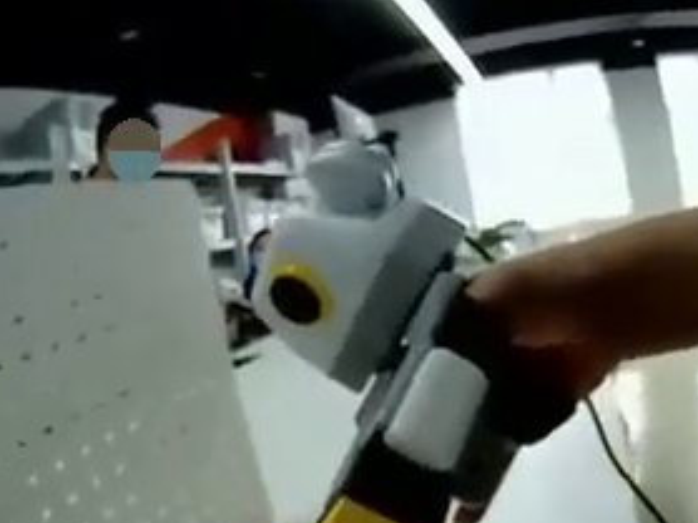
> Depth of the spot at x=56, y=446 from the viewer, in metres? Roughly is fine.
Approximately 0.31 metres
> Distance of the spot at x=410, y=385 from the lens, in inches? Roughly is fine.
Approximately 6 inches
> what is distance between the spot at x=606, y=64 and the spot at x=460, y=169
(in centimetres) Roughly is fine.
Approximately 191 centimetres
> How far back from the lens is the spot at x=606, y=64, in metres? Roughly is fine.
Approximately 4.70 metres
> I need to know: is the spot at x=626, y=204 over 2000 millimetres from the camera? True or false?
True
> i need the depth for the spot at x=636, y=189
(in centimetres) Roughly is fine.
Approximately 462 centimetres
